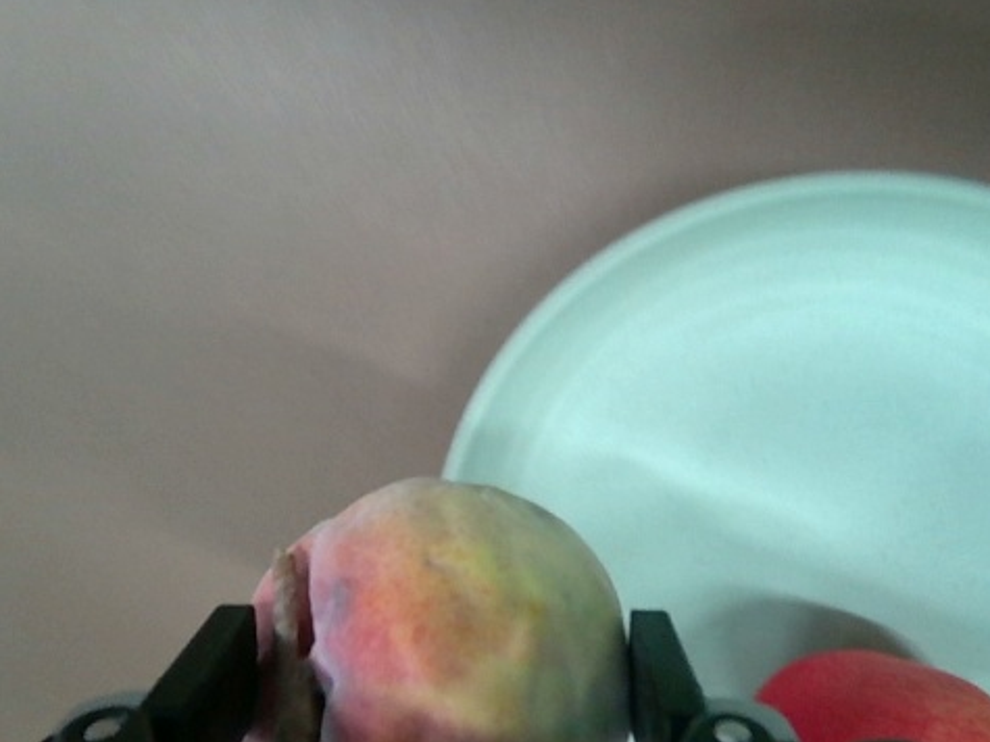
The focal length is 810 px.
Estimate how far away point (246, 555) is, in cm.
28.3
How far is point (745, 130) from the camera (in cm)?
23.3
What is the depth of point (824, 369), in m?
0.235
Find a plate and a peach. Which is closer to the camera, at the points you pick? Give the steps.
Plate: at (836, 407), depth ≈ 23.5 cm
Peach: at (442, 634), depth ≈ 12.7 cm
Depths: 12.7 < 23.5
Closer to the camera: peach
